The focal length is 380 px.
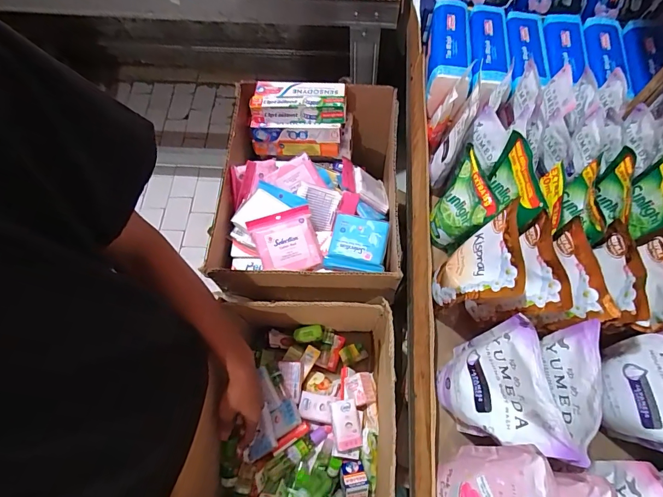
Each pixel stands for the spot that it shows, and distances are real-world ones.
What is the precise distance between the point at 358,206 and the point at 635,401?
1.585ft

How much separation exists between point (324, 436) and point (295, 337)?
19.6 cm

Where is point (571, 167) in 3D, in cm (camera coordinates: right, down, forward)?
(37.1, -12.4, 56.2)

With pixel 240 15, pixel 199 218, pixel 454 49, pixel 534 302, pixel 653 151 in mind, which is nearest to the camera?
pixel 534 302

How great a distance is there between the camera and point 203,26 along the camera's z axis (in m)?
1.614

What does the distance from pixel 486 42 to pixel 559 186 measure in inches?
12.84

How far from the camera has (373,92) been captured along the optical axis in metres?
0.712

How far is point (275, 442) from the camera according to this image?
2.203 feet

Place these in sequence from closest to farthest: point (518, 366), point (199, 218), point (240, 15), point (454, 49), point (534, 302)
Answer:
point (518, 366) → point (534, 302) → point (454, 49) → point (240, 15) → point (199, 218)

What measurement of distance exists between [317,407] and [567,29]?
0.838 meters

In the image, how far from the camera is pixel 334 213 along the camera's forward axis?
67.6 cm

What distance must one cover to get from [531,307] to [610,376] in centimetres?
15.6

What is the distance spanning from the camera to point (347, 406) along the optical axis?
0.695 metres

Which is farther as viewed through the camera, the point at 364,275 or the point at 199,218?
the point at 199,218

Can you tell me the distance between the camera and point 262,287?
60.9 centimetres

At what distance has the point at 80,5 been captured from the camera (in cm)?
93.3

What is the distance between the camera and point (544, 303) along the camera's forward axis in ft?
1.339

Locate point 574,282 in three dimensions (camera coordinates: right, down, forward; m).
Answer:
(0.272, 0.038, 0.408)

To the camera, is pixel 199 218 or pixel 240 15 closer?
pixel 240 15

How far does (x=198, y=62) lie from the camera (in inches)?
68.04

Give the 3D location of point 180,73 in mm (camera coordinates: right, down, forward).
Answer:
(-683, -796, 1776)

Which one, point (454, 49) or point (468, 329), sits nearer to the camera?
point (468, 329)

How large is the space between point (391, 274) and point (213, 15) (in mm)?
773
